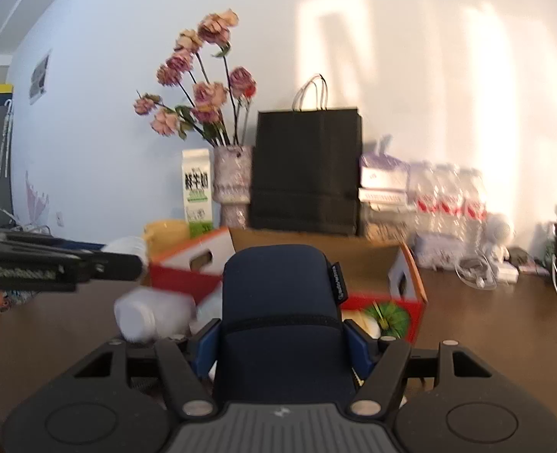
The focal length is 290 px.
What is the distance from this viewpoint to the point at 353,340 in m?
0.110

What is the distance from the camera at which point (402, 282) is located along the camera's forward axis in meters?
0.369

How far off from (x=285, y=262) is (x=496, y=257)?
0.656m

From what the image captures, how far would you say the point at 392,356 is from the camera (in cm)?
7.6

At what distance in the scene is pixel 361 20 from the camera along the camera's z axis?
607 mm

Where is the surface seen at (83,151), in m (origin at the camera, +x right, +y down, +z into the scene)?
(-0.950, -0.395, 1.130)

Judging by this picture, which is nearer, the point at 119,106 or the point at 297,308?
the point at 297,308

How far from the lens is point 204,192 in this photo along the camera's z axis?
2.303ft

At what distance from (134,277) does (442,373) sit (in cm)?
16.2

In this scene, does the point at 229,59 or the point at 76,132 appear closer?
the point at 229,59

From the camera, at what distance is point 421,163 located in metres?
0.621

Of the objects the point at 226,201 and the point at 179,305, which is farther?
the point at 226,201

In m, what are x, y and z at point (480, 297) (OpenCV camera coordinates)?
(0.351, 0.113, 0.393)

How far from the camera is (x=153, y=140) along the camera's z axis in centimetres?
93.8

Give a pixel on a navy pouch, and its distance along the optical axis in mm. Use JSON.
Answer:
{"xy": [282, 306], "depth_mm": 127}

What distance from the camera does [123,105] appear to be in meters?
0.979

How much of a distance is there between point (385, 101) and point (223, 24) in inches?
16.78

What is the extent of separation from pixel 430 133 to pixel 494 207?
25.1 cm
